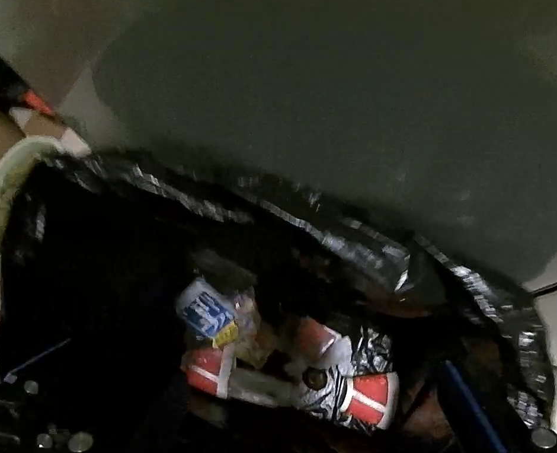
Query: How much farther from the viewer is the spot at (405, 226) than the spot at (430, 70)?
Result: 10.8 centimeters
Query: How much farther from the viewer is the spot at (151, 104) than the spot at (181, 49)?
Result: 5.3 centimeters
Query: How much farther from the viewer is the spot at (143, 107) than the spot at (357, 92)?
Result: 7.1 centimeters
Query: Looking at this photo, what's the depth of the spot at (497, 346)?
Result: 17.8 centimeters
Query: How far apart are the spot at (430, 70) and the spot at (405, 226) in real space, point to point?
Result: 12.1 centimeters
